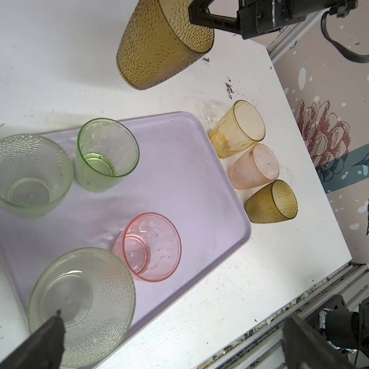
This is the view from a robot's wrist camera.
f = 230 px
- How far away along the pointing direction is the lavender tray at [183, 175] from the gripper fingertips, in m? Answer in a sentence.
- Projected onto the approach axis, the distance from the fingertips to the lavender tray at [183, 175] comes to 0.328 m.
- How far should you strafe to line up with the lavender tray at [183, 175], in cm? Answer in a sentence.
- Laterally, the lavender tray at [183, 175] lies away from the gripper tips by 2.4 cm right.
